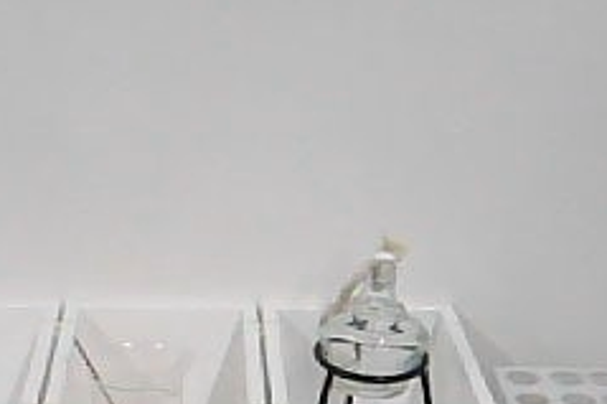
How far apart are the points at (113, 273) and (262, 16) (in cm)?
23.0
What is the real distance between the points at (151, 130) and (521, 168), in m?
0.284
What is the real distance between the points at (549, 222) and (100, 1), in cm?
38.4
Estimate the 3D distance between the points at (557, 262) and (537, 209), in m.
0.051
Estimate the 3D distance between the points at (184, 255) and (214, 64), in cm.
15.4
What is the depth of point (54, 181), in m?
0.964
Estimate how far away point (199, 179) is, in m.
0.964
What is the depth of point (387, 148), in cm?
94.9
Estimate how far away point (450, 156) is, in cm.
95.0
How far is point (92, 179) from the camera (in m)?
0.968
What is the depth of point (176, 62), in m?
0.926
